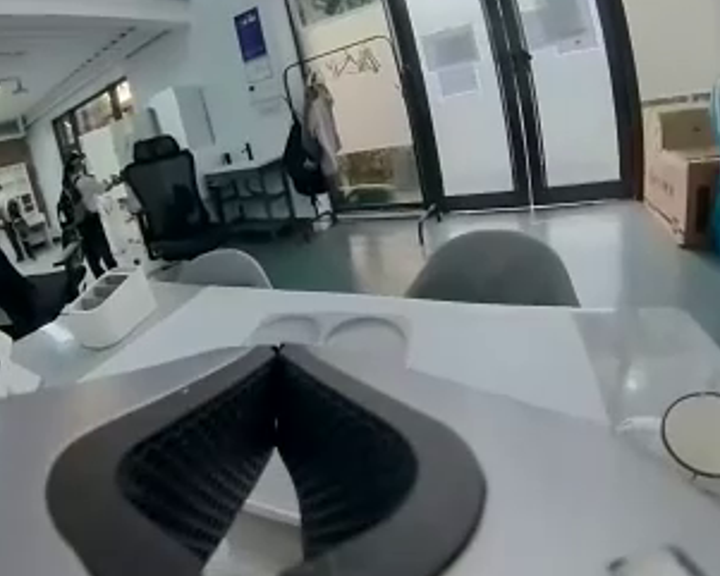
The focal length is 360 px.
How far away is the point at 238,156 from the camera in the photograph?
3.10m

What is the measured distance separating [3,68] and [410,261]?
438.4cm

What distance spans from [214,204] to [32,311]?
2265mm

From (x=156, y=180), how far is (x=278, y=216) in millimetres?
1247

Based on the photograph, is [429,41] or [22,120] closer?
[429,41]

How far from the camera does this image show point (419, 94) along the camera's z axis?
250.5 centimetres

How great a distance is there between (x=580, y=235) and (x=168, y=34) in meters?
3.98

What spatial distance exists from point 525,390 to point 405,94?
101.44 inches

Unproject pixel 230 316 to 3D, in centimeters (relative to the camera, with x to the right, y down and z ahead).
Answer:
(-23.1, 6.0, 64.8)

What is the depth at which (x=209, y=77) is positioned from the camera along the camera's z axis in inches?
109.10

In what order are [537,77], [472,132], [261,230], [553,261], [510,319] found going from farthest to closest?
[261,230] > [472,132] > [537,77] > [553,261] > [510,319]

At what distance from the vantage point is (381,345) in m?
0.39

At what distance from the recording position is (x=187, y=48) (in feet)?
8.78

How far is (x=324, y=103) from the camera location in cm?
252.4

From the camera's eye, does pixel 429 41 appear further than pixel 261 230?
No

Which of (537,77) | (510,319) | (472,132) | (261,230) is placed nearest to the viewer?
(510,319)

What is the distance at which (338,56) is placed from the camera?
247.8 centimetres

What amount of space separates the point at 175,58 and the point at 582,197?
152.05 inches

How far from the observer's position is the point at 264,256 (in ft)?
9.08

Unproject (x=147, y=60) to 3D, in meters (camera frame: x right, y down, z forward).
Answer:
(-2.303, -2.390, 2.926)

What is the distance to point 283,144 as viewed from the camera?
9.353 feet

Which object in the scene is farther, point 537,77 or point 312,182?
point 312,182

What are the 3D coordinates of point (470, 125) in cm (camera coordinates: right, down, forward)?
(86.3, -115.4, 251.0)
